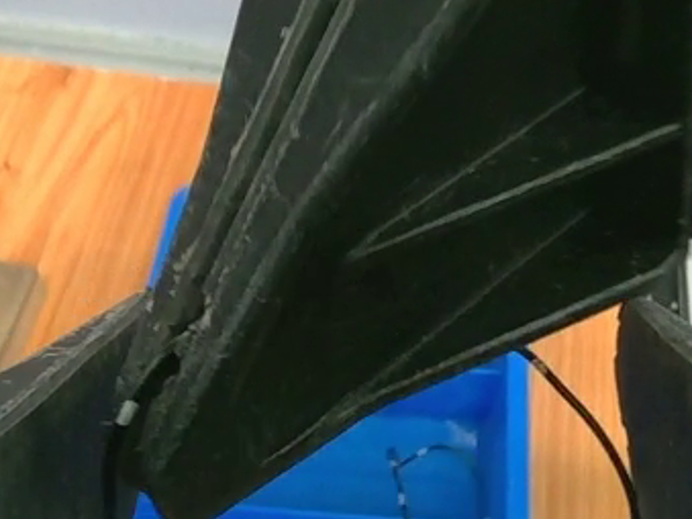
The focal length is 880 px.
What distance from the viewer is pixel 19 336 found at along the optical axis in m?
0.536

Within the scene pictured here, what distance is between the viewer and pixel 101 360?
0.373 ft

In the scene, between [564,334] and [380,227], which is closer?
[380,227]

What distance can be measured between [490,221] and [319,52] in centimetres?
3.4

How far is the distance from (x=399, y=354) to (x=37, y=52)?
26.49 inches

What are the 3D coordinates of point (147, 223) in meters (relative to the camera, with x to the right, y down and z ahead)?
(-0.131, -0.024, 0.596)

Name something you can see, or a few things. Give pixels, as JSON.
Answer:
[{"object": "thin black cable", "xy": [580, 411]}]

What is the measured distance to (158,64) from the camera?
706mm

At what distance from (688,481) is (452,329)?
0.116 feet

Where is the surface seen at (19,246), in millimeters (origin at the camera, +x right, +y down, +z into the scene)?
(-211, -9, 587)

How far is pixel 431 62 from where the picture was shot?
8.9 cm

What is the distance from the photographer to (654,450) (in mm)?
123

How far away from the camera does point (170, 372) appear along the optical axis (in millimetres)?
109

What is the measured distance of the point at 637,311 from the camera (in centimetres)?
13.2

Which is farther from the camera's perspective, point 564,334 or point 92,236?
point 92,236

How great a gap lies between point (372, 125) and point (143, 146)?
56.4 cm

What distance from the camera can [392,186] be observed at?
10.2 cm

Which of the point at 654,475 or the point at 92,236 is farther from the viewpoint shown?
the point at 92,236
